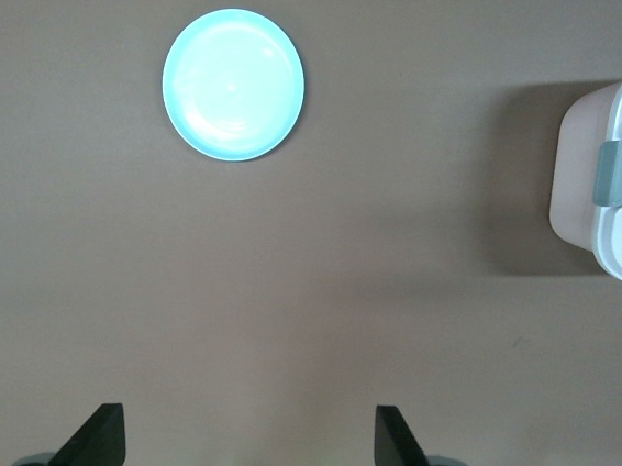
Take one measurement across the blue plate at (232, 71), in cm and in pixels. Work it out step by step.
Real size: about 18.4 cm
Edge pixels: (163, 84), (303, 84)
Size in the image = 303 - 163 = 140 px
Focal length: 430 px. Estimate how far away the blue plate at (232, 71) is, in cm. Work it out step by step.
Depth = focal length * real size / size in the image = 430 * 18.4 / 140 = 56.5 cm
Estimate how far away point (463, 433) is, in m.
0.671
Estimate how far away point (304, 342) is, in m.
0.647
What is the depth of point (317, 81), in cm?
56.0
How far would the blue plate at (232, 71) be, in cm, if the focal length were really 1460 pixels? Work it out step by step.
Depth = focal length * real size / size in the image = 1460 * 18.4 / 140 = 191.9 cm
